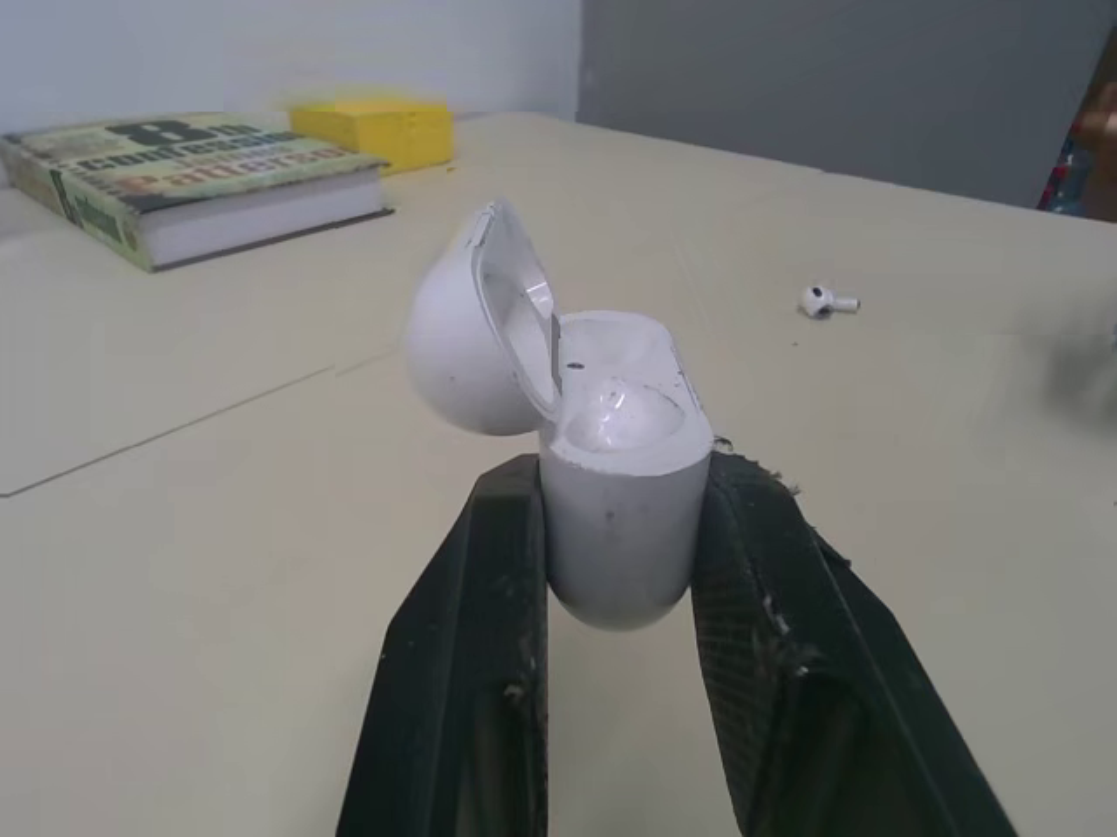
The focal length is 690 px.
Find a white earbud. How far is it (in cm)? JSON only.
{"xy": [821, 304], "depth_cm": 34.5}
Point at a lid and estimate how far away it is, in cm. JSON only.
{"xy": [482, 326], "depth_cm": 7.6}
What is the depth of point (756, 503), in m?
0.08
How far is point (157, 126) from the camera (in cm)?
54.2
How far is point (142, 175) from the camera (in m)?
0.42
